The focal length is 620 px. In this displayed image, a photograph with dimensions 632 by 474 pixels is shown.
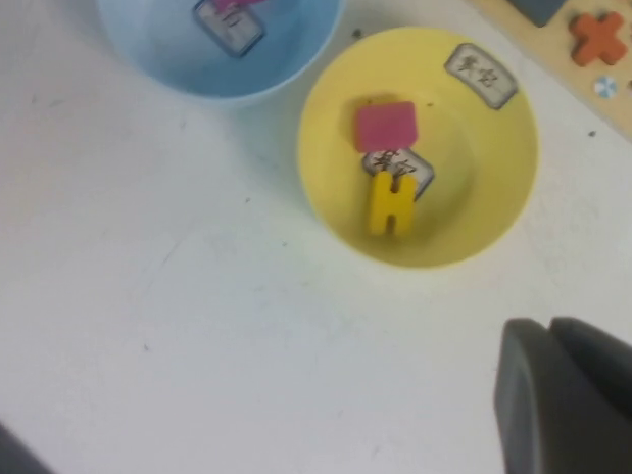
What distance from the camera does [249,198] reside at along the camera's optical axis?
1.120 ft

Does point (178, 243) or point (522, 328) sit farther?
point (178, 243)

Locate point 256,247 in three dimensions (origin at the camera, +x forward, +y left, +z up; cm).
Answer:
(33.8, 3.3, -0.6)

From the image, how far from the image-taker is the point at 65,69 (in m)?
0.345

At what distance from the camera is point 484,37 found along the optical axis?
361 mm

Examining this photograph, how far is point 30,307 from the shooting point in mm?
325

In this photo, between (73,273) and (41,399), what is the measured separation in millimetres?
67

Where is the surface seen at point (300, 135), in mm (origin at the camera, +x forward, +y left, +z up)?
(311, 8, 51)

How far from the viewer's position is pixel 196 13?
0.342 m

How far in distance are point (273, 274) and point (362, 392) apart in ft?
0.263

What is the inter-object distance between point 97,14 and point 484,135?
0.743ft

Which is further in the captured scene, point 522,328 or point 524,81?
point 524,81

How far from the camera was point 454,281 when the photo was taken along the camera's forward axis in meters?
0.345

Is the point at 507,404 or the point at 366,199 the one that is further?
the point at 366,199

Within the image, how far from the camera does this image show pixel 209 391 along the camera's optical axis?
1.067 feet

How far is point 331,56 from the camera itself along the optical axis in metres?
0.354

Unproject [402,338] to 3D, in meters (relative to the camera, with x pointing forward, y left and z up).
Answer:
(0.337, -0.047, -0.056)

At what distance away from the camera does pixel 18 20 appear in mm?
347

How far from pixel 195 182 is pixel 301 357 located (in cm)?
11.2

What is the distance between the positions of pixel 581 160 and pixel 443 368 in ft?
0.476

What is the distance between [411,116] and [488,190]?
0.191 ft
